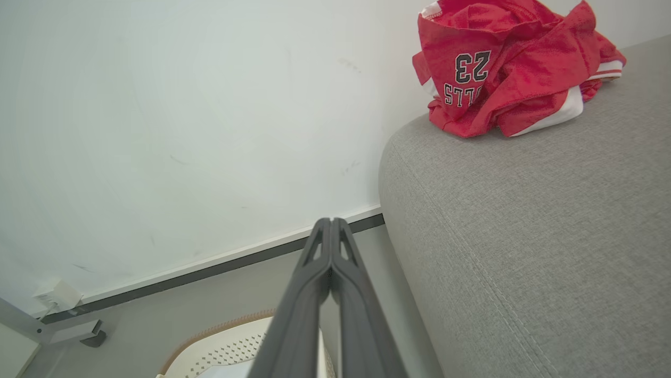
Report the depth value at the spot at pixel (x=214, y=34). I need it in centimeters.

48.0

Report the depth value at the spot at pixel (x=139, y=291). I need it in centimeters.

79.7

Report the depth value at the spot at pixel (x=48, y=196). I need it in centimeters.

59.8

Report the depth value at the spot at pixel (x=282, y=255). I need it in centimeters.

78.9

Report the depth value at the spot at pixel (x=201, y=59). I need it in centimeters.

49.9

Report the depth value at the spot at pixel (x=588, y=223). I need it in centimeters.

18.3

